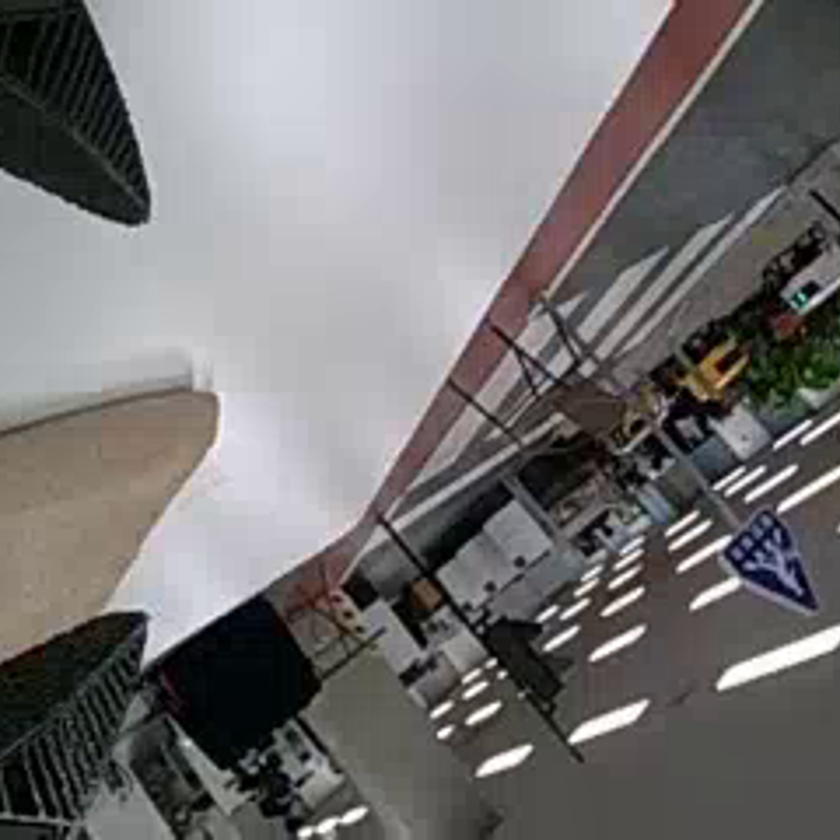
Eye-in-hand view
Prompt: Quick check: width of the blue sign (metres)? Reply in plain English.
Response: It's about 0.4 m across.

Prompt: At what distance from the camera does the blue sign appear (metres)? Reply in plain English.
Response: The blue sign sits about 3.5 m away.

